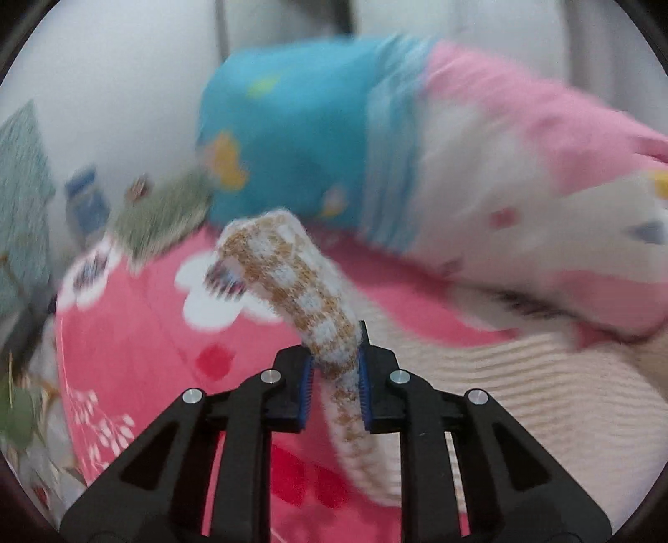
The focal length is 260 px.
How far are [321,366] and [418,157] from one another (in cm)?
23.0

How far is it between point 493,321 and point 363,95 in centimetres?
32.1

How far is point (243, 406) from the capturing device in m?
0.064

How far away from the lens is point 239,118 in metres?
0.307

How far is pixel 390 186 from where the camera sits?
10.55 inches

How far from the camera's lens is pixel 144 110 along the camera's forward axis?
3.529ft

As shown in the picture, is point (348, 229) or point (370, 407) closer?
point (370, 407)

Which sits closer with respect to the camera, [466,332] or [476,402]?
[476,402]

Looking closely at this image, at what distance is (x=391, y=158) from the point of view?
0.831 ft

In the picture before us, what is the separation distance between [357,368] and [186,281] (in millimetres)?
387

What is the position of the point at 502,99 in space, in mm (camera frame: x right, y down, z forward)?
(168, -167, 176)

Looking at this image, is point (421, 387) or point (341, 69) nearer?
point (421, 387)

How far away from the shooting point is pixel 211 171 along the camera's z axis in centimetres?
37.6

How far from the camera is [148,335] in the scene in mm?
291

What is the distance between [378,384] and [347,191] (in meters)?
0.246

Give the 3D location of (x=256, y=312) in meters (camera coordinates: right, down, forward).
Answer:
(-0.107, 0.063, 0.334)

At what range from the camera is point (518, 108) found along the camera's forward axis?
0.552 ft
